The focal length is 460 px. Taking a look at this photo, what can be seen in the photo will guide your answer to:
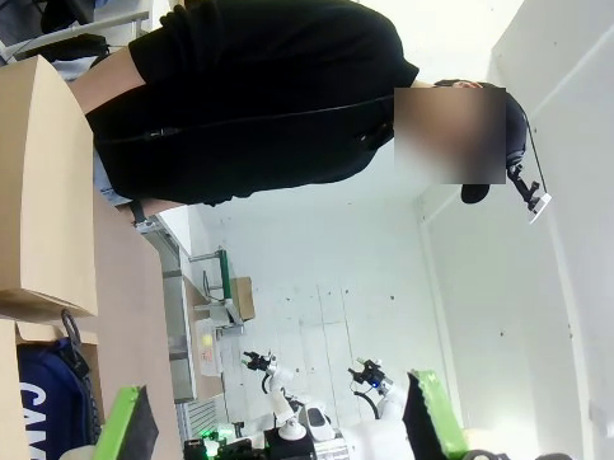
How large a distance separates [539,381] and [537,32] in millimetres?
2020

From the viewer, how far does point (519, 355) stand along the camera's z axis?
2.639 meters

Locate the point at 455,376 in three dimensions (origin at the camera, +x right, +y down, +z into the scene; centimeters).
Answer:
(120.8, 115.4, 344.4)

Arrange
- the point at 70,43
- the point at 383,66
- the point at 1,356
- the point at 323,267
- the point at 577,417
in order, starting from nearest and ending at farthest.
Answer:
1. the point at 1,356
2. the point at 383,66
3. the point at 70,43
4. the point at 577,417
5. the point at 323,267

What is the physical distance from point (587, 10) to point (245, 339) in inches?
128.65

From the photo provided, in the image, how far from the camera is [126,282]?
85.8 centimetres

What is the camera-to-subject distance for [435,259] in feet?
12.527

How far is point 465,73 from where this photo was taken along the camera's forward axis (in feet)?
9.533

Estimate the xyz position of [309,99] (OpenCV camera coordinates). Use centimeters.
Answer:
(0.6, -20.8, 71.9)

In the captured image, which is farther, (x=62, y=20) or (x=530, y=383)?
(x=530, y=383)

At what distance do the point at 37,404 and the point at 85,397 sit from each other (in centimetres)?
4.8

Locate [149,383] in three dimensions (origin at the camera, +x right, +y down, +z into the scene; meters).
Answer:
(-0.335, 0.326, 0.909)

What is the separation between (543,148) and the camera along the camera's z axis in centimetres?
237.9

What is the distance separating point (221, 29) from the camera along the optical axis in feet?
2.108

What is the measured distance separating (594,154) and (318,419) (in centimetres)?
204.1

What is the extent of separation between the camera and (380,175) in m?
3.658

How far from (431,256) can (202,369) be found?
242.6cm

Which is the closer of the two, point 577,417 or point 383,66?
point 383,66

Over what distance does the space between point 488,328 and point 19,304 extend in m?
3.106

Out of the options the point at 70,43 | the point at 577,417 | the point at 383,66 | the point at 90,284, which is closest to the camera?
the point at 90,284

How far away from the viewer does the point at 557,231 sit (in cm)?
229.8

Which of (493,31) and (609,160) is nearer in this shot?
(609,160)

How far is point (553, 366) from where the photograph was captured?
7.534ft
